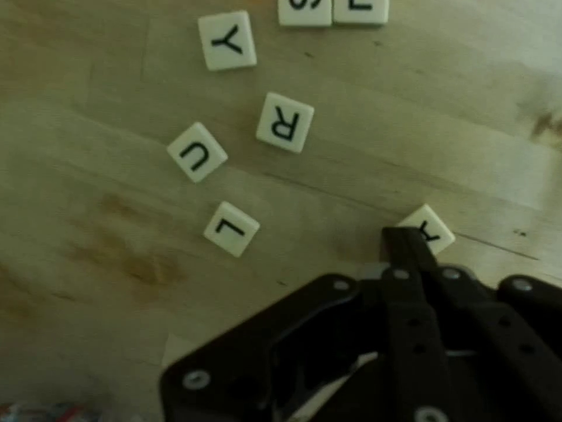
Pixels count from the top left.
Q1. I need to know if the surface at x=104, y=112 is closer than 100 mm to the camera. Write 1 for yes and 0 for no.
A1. 0

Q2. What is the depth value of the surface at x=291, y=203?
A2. about 178 mm

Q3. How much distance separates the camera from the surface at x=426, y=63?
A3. about 147 mm

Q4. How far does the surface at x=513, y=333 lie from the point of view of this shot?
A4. about 88 mm

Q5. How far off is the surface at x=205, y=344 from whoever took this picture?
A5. about 98 mm

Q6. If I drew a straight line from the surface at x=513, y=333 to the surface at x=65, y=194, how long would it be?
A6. about 190 mm

